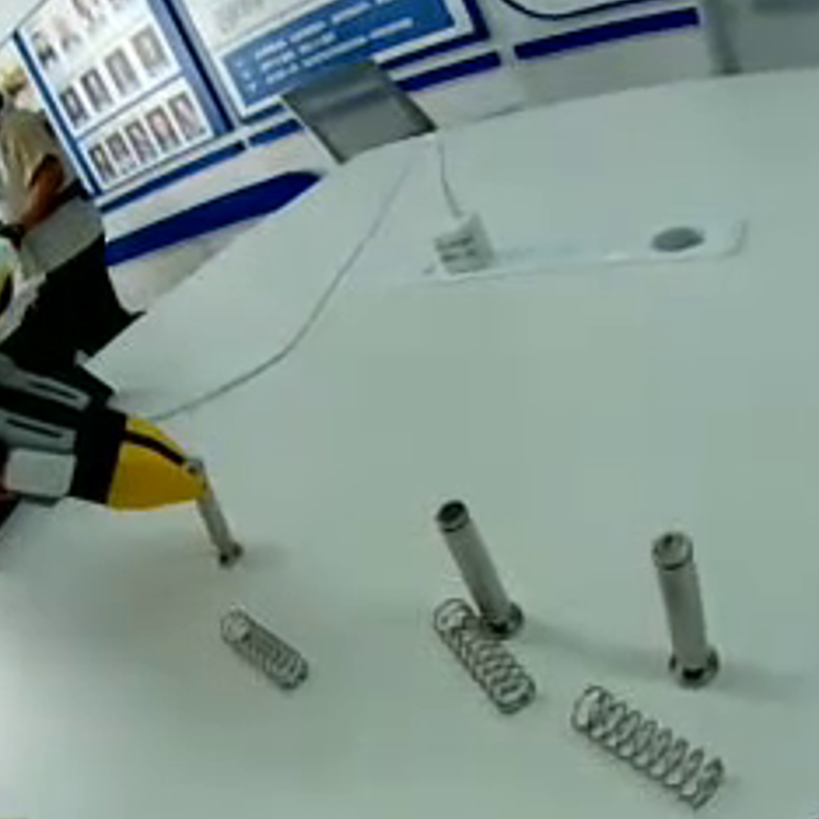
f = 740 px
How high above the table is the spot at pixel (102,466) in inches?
about 3.5 inches
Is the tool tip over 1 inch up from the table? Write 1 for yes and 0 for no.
1
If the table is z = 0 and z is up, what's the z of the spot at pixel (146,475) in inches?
about 2.8 inches
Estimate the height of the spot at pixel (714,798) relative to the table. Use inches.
about 0.0 inches
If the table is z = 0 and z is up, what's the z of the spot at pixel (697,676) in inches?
about 0.0 inches
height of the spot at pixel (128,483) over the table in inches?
about 2.9 inches
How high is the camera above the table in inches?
about 7.9 inches
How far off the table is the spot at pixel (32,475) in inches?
about 4.2 inches
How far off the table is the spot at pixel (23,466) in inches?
about 4.4 inches
